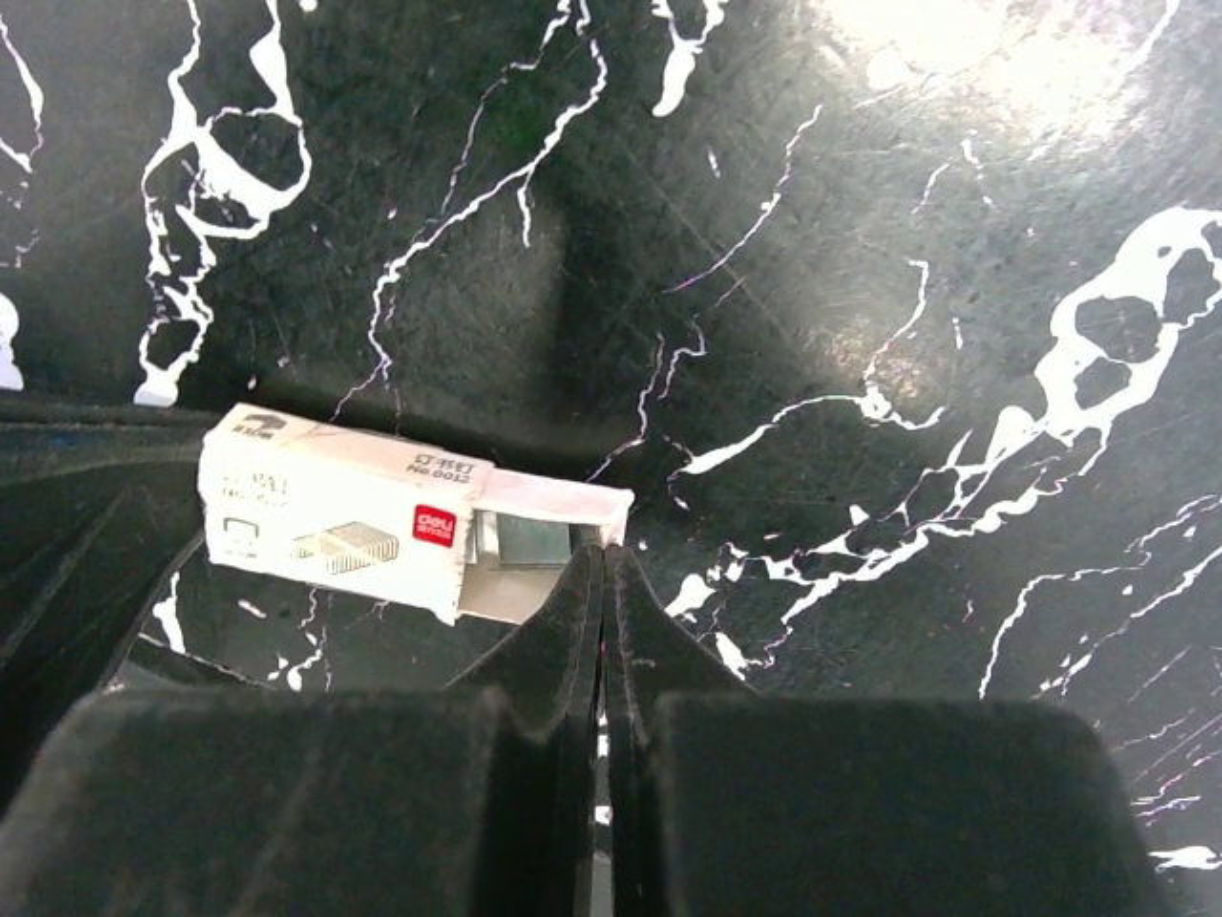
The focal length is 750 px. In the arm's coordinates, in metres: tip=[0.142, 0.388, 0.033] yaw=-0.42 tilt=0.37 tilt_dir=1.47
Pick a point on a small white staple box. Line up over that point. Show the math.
Small white staple box: pixel (379, 516)
Where the gripper would land: (614, 519)
Offset right in the image ≈ -0.043 m
Offset up in the image ≈ 0.011 m
Image right, in the arm's axes = (cos(yaw), sin(yaw)) = (cos(-0.42), sin(-0.42)) = (0.913, -0.408)
Image up, in the arm's axes = (-sin(yaw), cos(yaw)) = (0.408, 0.913)
Move = offset right × image right + offset up × image up = -0.043 × (0.913, -0.408) + 0.011 × (0.408, 0.913) = (-0.035, 0.028) m
Target = tip + move = (0.142, 0.388) + (-0.035, 0.028) = (0.107, 0.416) m
Distance to move = √((-0.035)² + 0.028²) = 0.045 m
Lined up to begin with (within 0.02 m)? 0.045 ≥ 0.02, so no
